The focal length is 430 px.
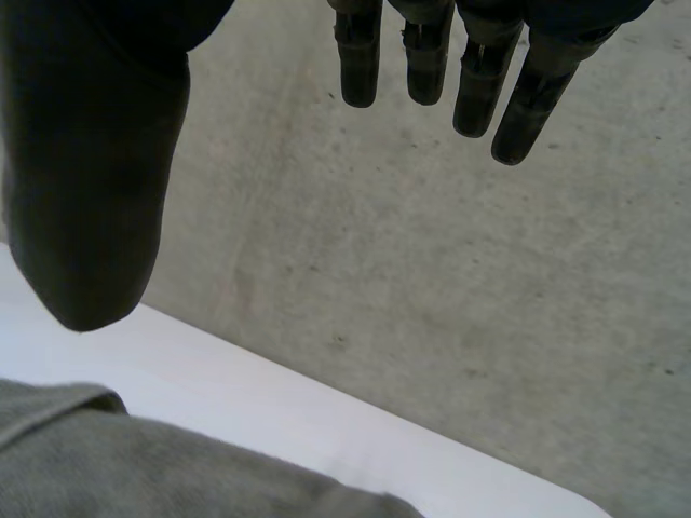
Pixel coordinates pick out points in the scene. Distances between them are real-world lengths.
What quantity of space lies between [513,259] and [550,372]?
0.554 ft

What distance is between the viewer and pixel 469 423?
0.630 meters

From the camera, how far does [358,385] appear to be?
66.5cm

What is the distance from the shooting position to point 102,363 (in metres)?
0.526

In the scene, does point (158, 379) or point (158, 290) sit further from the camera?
point (158, 290)

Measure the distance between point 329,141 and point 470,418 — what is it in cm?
46.4

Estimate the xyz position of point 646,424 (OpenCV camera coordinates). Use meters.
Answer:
(0.415, 0.231, 0.574)

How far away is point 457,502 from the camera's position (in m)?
0.495

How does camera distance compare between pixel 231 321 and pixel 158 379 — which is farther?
pixel 231 321

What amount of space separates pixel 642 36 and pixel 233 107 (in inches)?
22.73

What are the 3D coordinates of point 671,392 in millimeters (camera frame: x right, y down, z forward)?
(440, 183, 563)

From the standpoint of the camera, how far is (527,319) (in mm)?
600

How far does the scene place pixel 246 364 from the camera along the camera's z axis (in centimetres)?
65.4

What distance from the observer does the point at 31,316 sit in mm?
575

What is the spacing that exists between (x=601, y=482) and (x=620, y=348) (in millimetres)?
196

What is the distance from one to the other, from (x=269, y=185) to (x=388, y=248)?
0.699ft

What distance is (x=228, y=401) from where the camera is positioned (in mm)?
540

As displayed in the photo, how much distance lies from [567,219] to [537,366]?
8.28 inches

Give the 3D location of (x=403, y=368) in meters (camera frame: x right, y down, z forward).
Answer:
(0.093, 0.172, 0.647)

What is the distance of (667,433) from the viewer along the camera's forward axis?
0.568 m
